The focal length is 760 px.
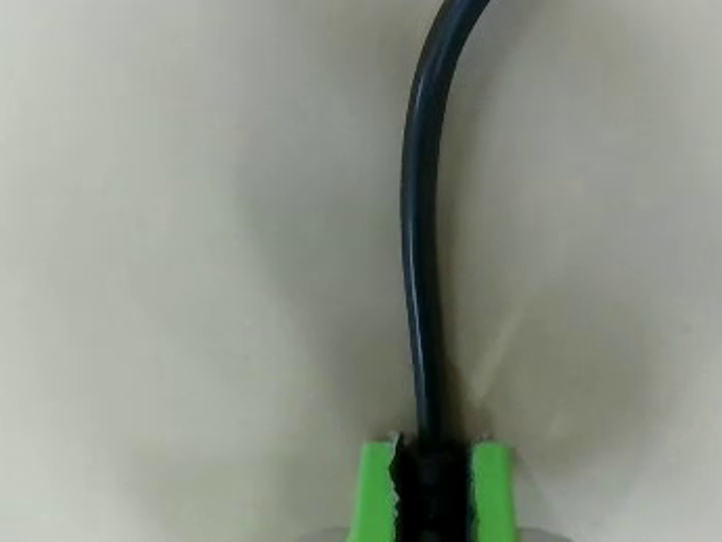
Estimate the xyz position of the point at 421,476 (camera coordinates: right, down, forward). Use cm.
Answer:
(1.1, 3.9, 14.0)

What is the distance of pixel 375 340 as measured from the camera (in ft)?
0.493

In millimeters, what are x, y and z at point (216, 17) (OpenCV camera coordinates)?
(-27, -47, 134)

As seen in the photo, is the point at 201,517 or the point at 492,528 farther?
the point at 201,517

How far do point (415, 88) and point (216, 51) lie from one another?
3.8 cm

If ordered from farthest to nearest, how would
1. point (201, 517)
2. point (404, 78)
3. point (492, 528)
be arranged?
point (201, 517) → point (404, 78) → point (492, 528)

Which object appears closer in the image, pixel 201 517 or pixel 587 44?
pixel 587 44

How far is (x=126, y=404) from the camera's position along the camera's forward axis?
0.158 meters

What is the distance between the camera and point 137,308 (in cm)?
15.2

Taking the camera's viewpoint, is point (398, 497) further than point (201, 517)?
No

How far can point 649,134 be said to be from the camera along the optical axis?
0.135m

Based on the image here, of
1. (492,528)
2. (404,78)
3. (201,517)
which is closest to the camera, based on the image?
(492,528)

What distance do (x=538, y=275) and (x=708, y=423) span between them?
0.053 metres

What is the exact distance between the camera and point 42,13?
0.136 m

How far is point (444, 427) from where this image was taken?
0.150 meters

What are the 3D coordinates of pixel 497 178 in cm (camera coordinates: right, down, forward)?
(2.5, -1.7, 13.9)

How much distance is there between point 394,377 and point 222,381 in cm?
3.6

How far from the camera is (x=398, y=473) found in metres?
0.137

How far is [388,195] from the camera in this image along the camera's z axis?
0.142m

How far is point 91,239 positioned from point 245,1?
57 millimetres

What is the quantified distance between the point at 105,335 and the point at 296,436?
46 millimetres

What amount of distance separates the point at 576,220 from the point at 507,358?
31 mm

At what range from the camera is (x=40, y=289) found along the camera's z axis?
5.99 inches
